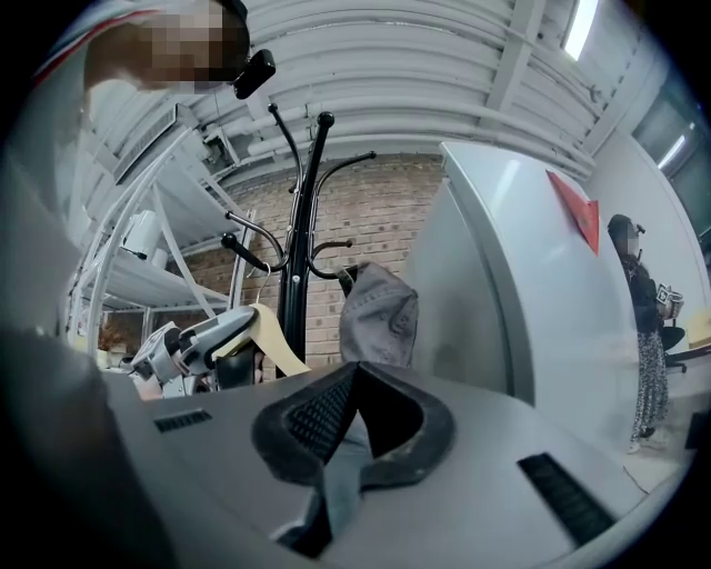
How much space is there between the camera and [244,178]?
119.4cm

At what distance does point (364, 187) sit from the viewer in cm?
101.8

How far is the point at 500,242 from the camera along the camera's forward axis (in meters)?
0.157

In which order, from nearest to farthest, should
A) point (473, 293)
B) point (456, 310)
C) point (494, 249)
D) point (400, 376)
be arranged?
point (400, 376) < point (494, 249) < point (473, 293) < point (456, 310)

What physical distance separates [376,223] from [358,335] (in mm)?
824

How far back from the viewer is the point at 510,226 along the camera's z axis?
0.529ft

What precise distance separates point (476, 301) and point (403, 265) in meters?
0.416

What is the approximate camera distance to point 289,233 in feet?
0.990

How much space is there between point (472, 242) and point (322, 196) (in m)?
1.032

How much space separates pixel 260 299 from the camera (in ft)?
2.702

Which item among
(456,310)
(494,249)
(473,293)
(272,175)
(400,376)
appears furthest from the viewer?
(272,175)

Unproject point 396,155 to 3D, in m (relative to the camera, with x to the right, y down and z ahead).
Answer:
(0.304, -1.005, 1.126)

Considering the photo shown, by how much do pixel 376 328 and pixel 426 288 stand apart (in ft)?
0.894

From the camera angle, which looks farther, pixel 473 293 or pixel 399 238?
pixel 399 238

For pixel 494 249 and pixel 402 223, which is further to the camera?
pixel 402 223

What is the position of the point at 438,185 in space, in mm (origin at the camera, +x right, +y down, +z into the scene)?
(551, -664, 991)

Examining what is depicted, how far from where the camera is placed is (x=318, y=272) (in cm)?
30.2

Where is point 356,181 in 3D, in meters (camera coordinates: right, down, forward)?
(-0.010, -0.683, 1.041)

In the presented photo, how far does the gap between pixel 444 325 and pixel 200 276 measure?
4.672 ft

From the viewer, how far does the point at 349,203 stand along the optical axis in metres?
0.978

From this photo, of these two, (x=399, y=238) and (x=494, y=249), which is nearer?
(x=494, y=249)

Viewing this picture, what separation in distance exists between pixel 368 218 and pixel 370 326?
2.755 feet

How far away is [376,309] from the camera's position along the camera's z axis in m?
0.211
